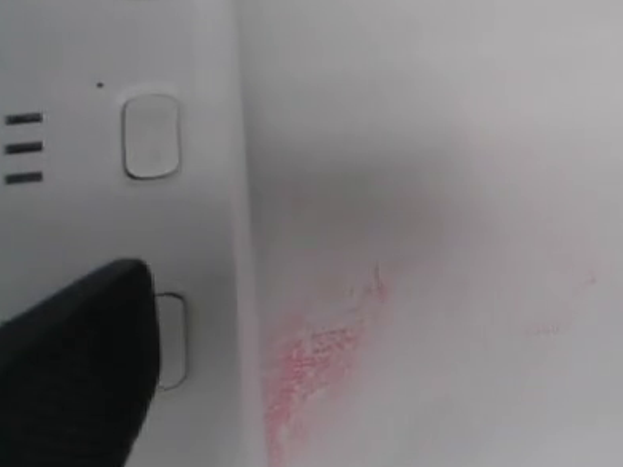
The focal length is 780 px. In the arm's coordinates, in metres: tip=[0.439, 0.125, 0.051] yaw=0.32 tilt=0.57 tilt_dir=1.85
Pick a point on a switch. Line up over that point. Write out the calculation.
Switch: pixel (152, 139)
Spot straight below the gripper: (409, 341)
Error right in the picture ≈ -0.056 m
Error up in the picture ≈ 0.042 m
Picture right, in the arm's axes = (cos(yaw), sin(yaw)) = (cos(0.32), sin(0.32)) = (0.949, 0.315)
Picture up, in the arm's axes = (-sin(yaw), cos(yaw)) = (-0.315, 0.949)
Move = error right × picture right + error up × picture up = -0.056 × (0.949, 0.315) + 0.042 × (-0.315, 0.949) = (-0.066, 0.022) m
Target = tip + move = (0.439, 0.125) + (-0.066, 0.022) = (0.373, 0.147) m
Distance to move = √((-0.066)² + 0.022²) = 0.070 m
Already lined up (within 0.02 m)? 0.070 ≥ 0.02, so no
